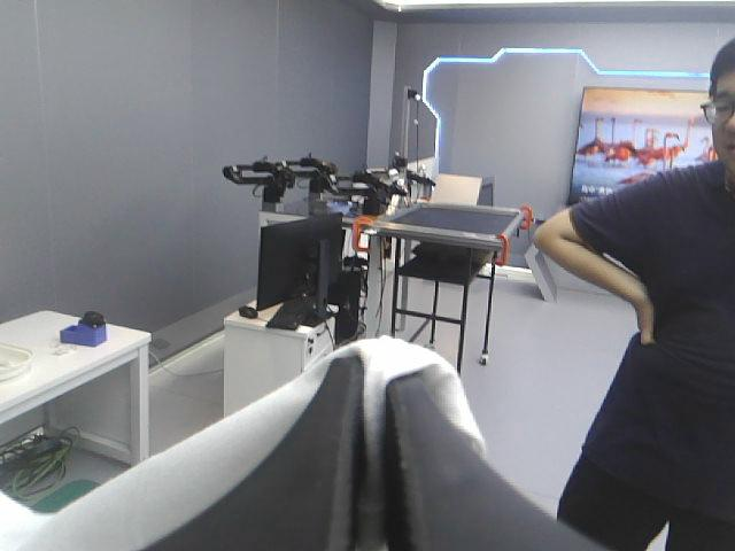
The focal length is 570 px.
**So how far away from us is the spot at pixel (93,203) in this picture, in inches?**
Approximately 112.8 inches.

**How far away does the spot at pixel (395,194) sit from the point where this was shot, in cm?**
Approximately 317.8 centimetres.

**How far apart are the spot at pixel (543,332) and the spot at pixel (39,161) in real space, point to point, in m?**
Approximately 3.517 metres.

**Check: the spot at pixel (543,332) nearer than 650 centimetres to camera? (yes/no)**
Yes.

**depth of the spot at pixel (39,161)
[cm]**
Approximately 254.9 centimetres.

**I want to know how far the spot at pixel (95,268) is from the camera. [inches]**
Approximately 115.9 inches.

